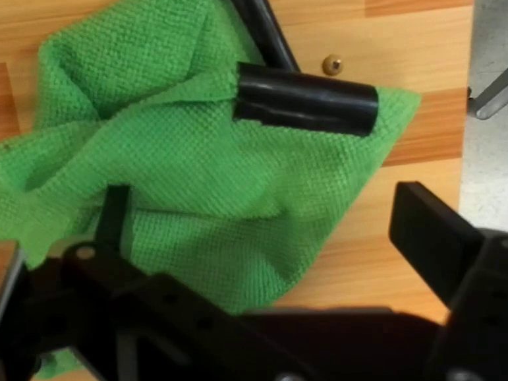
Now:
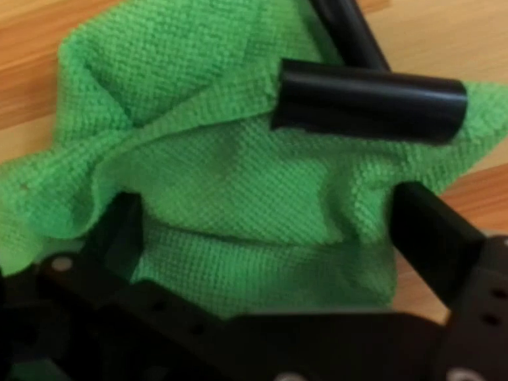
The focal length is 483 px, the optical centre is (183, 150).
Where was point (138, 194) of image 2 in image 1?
moved
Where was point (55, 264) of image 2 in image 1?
on the gripper
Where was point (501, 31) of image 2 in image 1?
hidden
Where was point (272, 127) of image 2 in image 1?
moved
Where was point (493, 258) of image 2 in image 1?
on the gripper
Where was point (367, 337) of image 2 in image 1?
on the gripper
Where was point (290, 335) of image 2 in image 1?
on the gripper
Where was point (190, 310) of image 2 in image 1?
on the gripper
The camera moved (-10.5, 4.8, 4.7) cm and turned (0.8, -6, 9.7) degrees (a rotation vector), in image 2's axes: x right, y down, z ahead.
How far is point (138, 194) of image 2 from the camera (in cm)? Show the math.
Match in image 1: it moved, so can't triangulate
Estimated depth ~ 15.0 cm
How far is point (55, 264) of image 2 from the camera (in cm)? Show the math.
Match in image 1: it moves with the camera, so can't triangulate
Estimated depth ~ 11.3 cm
